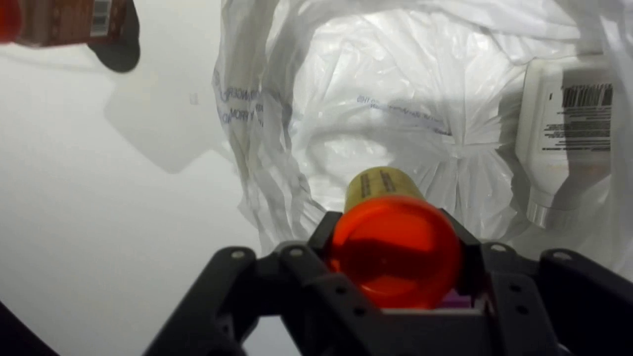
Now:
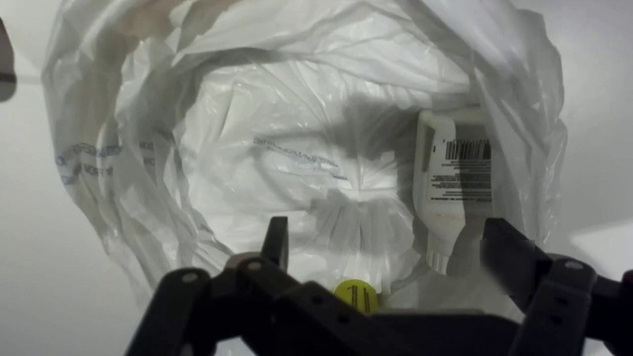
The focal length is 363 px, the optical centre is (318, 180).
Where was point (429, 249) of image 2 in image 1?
[534, 204]
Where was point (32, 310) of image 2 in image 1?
[135, 267]
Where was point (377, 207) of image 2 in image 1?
[477, 163]
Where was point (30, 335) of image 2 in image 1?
[132, 291]
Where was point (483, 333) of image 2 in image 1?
on the gripper
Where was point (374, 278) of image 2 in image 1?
hidden
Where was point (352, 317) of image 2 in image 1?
on the gripper
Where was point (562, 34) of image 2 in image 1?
out of view
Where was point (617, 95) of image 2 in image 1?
out of view
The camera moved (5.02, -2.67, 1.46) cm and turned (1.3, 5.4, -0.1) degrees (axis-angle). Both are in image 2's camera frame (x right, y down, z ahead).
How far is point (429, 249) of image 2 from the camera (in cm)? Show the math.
In image 1: (534, 204)
Lens distortion: small
Corrected for the turn = (534, 204) rotated by (-1.3, -5.4, 0.1) degrees = (490, 211)
Parallax in x = 490 - 429 = 61 px
Pixels from centre = 490 - 318 = 172 px
Depth = (focal length * move right - pixels from centre * move ahead) / parallax = (363 * 5.02 - 172 * 1.46) / 61 = (1822.26 - 251.12) / 61 = 1571.14 / 61 = 25.8 cm
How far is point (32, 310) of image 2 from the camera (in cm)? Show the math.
In image 1: (135, 267)
Lens distortion: small
Corrected for the turn = (135, 267) rotated by (-1.3, -5.4, 0.1) degrees = (88, 280)
Parallax in x = 88 - 32 = 56 px
Pixels from centre = 88 - 318 = -230 px
Depth = (focal length * move right - pixels from centre * move ahead) / parallax = (363 * 5.02 - (-230) * 1.46) / 56 = (1822.26 - (-335.8)) / 56 = 2158.06 / 56 = 38.5 cm
